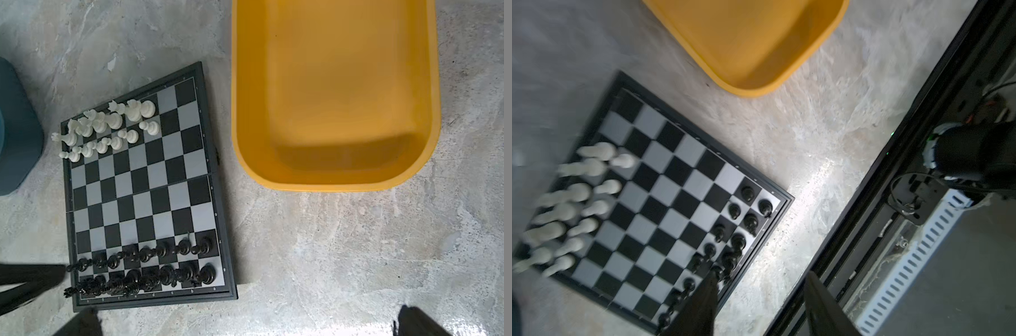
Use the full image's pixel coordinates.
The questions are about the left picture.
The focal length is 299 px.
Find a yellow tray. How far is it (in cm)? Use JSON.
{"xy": [334, 52], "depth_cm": 30.4}
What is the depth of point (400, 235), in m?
0.27
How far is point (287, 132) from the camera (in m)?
0.32
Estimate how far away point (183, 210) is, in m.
0.34
